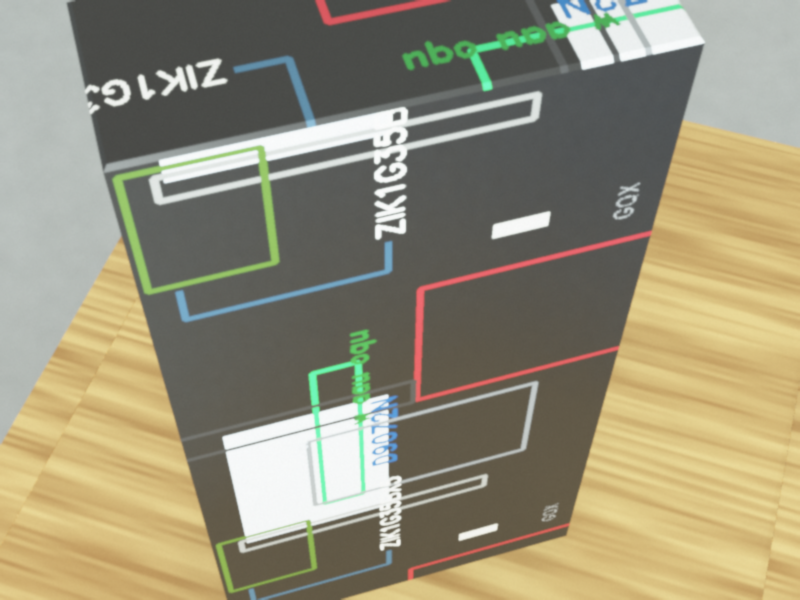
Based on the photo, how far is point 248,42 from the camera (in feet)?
0.647

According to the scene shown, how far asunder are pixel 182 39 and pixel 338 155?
0.102ft

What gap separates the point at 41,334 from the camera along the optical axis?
1875 mm

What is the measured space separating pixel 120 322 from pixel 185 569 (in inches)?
3.44

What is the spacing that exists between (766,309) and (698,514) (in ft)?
0.257

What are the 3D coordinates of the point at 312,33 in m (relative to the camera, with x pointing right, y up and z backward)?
(-0.014, 0.042, -0.199)

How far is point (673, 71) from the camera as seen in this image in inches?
7.98

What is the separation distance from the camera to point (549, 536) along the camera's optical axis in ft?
1.155

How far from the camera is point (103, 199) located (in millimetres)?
2024

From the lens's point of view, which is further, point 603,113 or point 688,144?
point 688,144

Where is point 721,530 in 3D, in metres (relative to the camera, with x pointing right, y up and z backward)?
(0.092, -0.066, -0.358)

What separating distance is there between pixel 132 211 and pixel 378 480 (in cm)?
12.0

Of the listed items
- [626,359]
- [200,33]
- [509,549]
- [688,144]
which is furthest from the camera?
[688,144]

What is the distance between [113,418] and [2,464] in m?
0.034

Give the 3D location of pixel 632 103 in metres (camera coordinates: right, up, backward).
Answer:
(0.038, 0.032, -0.206)

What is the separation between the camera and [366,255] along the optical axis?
21.9 centimetres

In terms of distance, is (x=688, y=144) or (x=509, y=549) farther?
(x=688, y=144)

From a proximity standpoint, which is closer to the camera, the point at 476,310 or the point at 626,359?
the point at 476,310

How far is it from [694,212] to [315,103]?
260 mm

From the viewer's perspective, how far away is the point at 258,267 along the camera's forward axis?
8.35 inches

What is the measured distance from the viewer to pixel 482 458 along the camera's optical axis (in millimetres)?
298

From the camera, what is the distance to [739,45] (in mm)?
2234

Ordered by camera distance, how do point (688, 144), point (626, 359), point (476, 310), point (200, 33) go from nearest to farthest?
point (200, 33), point (476, 310), point (626, 359), point (688, 144)
